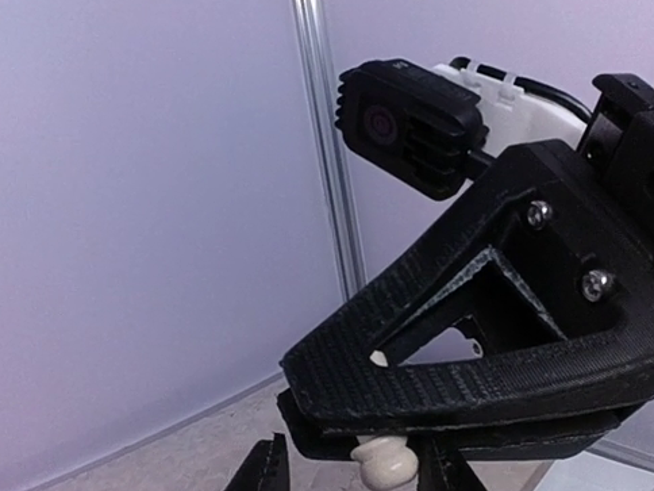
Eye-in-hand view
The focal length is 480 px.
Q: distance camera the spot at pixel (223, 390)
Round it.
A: 0.65 m
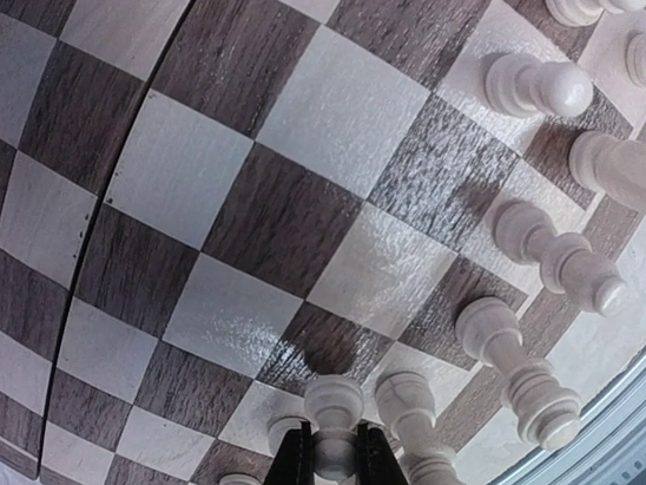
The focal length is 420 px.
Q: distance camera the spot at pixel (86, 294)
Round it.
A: 0.10 m
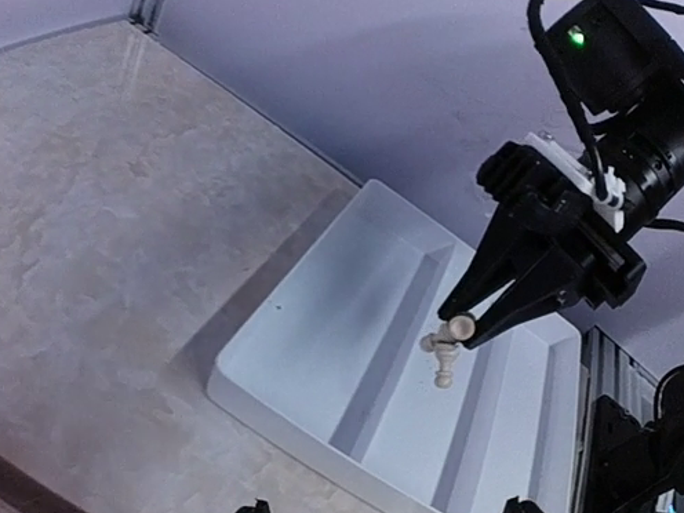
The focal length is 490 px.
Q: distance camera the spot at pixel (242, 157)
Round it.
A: 0.45 m
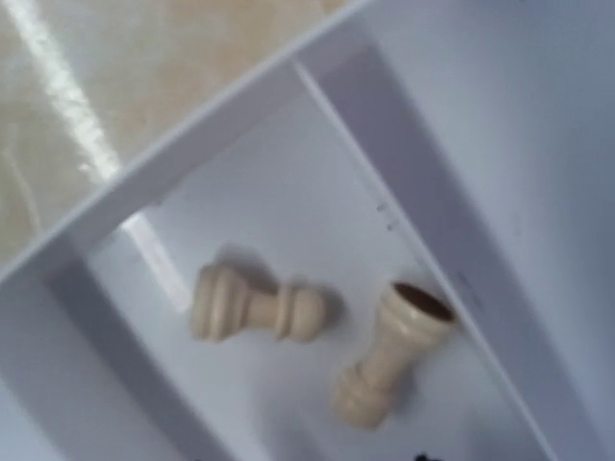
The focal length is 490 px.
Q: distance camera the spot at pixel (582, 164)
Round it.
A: 0.11 m
